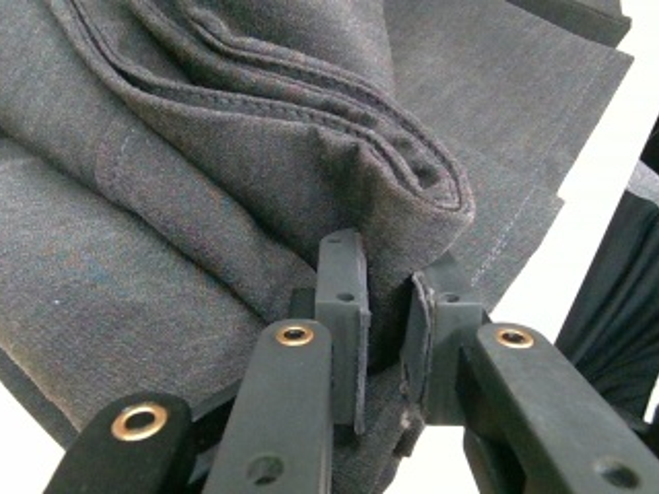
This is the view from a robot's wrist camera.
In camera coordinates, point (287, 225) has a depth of 11 cm.
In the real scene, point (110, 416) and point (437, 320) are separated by 5 cm, point to point.
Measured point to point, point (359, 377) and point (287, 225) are 4 cm apart.
